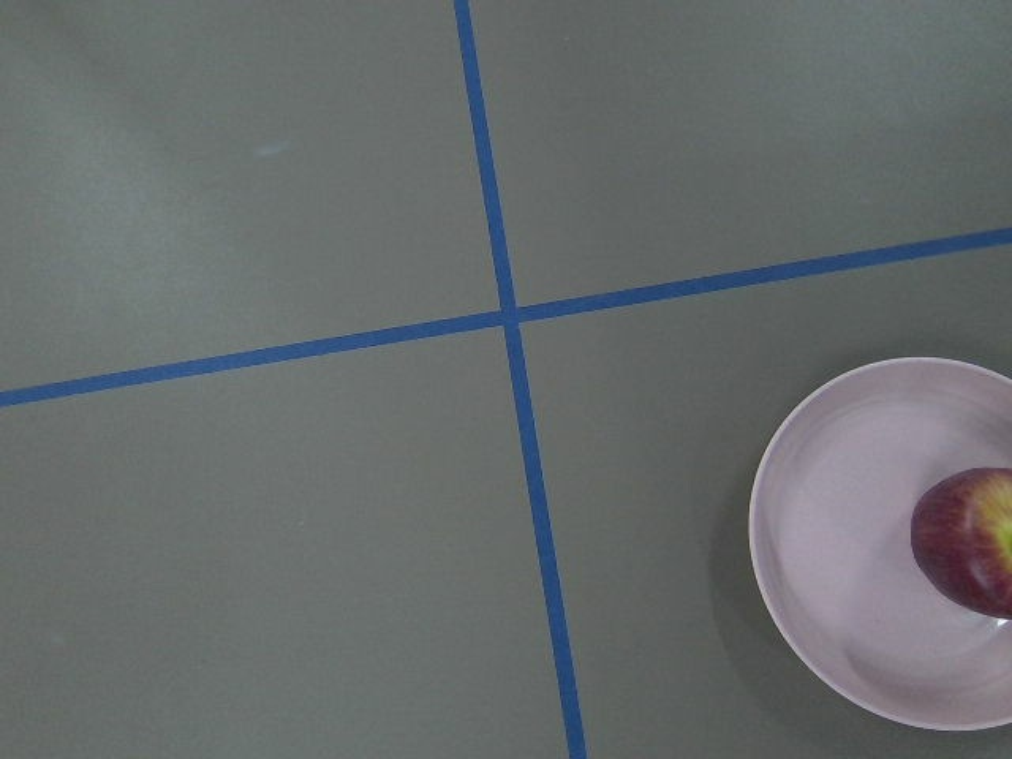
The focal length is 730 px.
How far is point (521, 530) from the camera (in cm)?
44.6
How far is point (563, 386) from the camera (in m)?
0.46
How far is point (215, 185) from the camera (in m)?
0.50
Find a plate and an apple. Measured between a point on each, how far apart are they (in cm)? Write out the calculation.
Plate: at (848, 465), depth ≈ 43.3 cm
Apple: at (960, 525), depth ≈ 37.2 cm
Offset in the image plane ≈ 3.7 cm
Depth offset = 43.3 − 37.2 = 6.1 cm
Total distance = √(offset in the image plane² + depth offset²) = √(3.7² + 6.1²) = 7.1 cm
